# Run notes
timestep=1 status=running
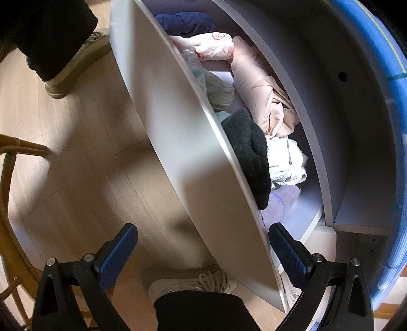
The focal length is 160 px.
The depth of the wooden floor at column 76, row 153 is 10.2 in.
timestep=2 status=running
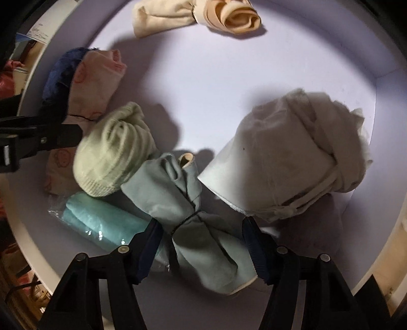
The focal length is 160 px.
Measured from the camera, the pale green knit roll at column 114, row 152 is 3.7 in away.
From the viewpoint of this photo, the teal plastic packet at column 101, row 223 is 4.4 in away.
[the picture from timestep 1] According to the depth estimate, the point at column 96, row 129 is 10.9 in from the camera.
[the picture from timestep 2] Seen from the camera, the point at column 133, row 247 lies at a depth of 3.0 in.
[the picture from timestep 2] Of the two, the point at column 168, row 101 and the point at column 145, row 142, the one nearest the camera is the point at column 145, row 142.
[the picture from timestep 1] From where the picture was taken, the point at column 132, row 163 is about 12.3 in away.
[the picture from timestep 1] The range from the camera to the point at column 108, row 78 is 11.0 in.
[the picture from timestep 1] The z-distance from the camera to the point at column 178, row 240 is 13.9 in.
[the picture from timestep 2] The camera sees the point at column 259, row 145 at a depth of 3.7 in.
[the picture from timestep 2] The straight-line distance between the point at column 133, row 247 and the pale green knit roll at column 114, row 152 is 2.5 in.
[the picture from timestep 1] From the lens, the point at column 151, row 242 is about 12.9 in away.
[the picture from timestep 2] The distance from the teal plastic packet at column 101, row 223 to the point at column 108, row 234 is 0.4 in.
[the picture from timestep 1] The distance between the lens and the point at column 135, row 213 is 12.4 in.
